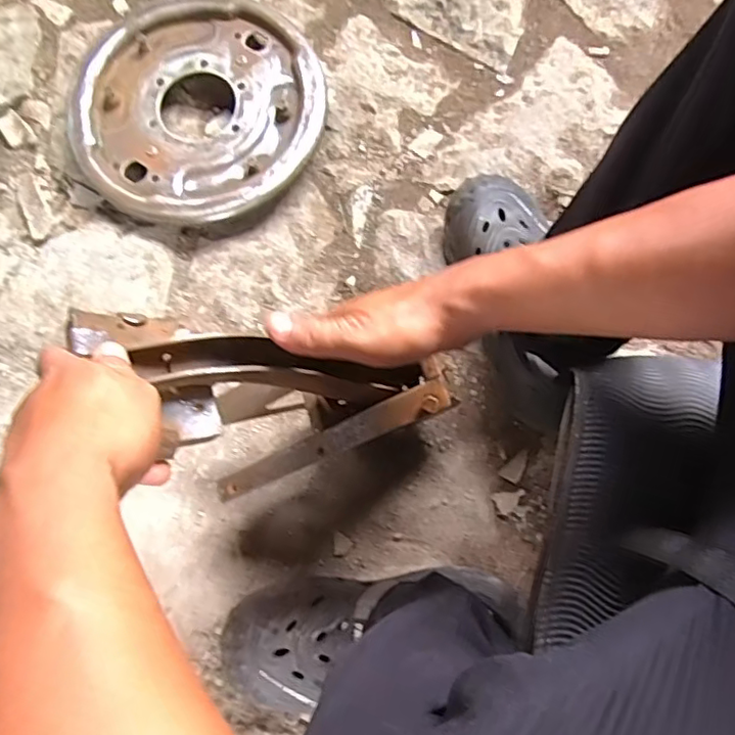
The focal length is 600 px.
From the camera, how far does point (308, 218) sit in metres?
0.712

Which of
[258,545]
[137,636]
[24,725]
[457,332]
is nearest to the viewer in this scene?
[24,725]

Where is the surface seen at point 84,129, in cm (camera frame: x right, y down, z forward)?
(-33.0, -27.8, 69.7)

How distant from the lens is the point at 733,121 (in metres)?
0.341

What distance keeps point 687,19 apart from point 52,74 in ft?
2.632

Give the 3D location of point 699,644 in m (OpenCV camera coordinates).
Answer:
(0.143, 0.119, 0.257)

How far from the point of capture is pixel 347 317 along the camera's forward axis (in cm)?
36.4

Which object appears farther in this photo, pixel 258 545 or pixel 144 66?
pixel 144 66

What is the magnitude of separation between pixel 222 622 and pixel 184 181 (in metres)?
0.481

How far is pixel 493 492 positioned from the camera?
2.062ft

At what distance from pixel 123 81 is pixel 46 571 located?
68.5 centimetres

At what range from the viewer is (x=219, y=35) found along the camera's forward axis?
2.385ft

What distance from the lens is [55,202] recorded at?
0.715 metres

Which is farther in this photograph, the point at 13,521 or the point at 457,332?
the point at 457,332

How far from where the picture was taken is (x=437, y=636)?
416 mm

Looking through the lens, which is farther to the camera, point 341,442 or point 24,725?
point 341,442

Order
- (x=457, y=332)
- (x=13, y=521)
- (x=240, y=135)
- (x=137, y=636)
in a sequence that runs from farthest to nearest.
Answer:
1. (x=240, y=135)
2. (x=457, y=332)
3. (x=13, y=521)
4. (x=137, y=636)

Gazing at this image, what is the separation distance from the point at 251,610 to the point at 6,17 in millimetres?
794

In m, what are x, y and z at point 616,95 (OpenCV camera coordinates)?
(0.300, -0.327, 0.729)

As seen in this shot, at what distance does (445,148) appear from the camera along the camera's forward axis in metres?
0.719

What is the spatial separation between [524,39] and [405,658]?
2.355 feet

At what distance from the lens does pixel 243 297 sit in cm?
68.2

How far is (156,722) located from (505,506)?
0.509 meters
